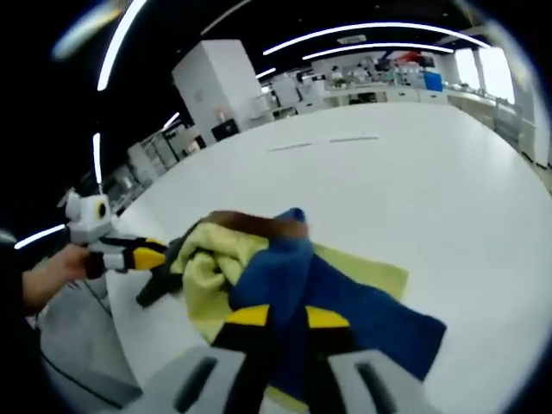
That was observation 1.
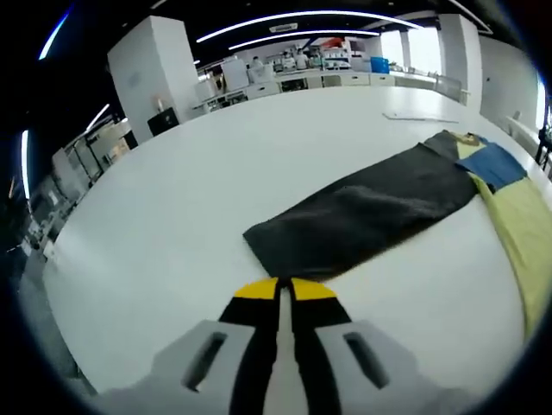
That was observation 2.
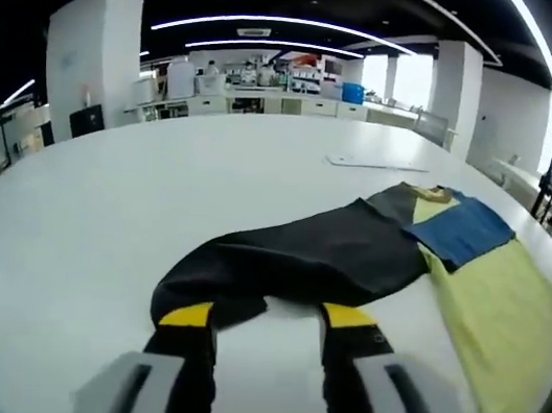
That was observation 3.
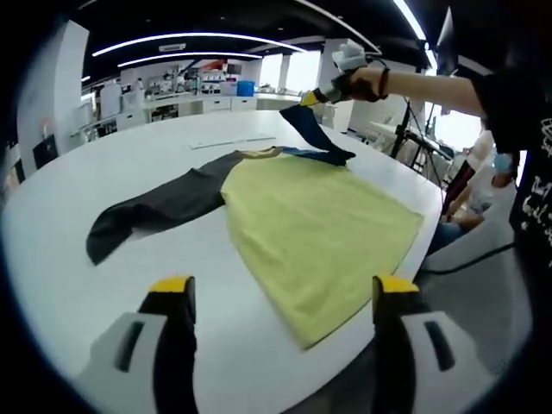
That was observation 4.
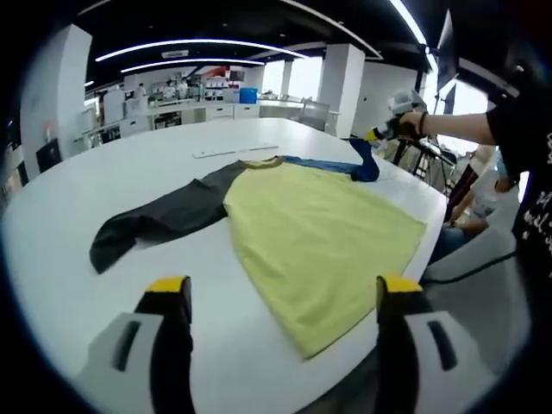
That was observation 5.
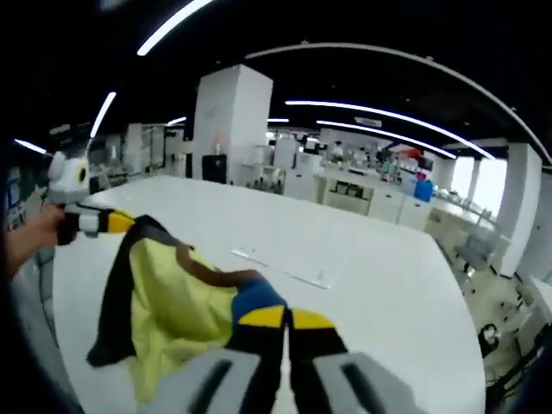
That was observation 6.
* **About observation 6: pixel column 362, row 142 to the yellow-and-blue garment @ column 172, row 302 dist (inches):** 224
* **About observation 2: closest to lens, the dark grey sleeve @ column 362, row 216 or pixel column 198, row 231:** dark grey sleeve @ column 362, row 216
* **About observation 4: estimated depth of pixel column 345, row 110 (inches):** 146
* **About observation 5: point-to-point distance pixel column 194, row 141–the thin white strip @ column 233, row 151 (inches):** 9
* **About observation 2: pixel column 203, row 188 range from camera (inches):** 12
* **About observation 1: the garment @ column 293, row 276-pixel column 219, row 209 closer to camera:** garment @ column 293, row 276
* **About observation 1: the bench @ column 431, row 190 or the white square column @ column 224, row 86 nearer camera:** bench
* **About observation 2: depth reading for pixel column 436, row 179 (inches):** 7
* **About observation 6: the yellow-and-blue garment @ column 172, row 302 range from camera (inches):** 6
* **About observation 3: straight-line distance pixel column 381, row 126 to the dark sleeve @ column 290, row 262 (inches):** 42
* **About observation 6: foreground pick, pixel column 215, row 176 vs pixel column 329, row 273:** pixel column 329, row 273
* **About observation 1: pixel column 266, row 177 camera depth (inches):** 14
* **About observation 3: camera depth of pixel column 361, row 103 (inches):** 90
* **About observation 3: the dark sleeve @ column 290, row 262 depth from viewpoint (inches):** 6
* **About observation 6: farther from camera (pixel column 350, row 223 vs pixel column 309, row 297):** pixel column 350, row 223
